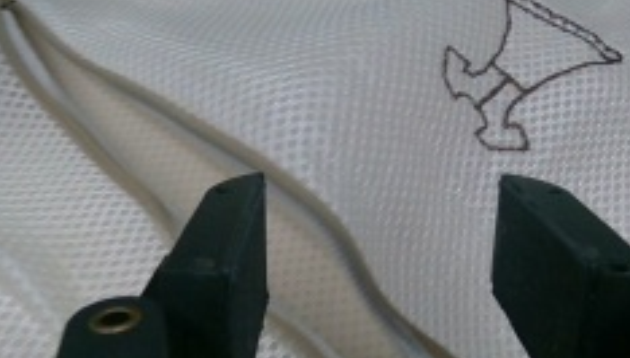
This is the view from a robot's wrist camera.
Compared with point (238, 267), is point (74, 76) farther from the camera?
Answer:
yep
Depth reading at the open zipper at (160, 133) in cm? Tell me briefly.
Answer:
Maybe 22.5 centimeters.
Let me know whether point (95, 68) is farther from the camera than 10 centimeters.
Answer:
yep
Depth reading at point (222, 95) in cm? Tell me briefly.
Answer:
Roughly 19.8 centimeters.
Say the depth of point (437, 219). Answer in cm. Answer in a sentence.
Answer:
The depth is 19.7 centimeters.
How far away does point (354, 14) sit from the point where this was shot in cm? Tell me briefly.
Answer:
22.4 centimeters, roughly.
i need the depth for point (310, 76)
Answer in cm. Tell me briefly.
Answer:
Looks like 19.9 centimeters.
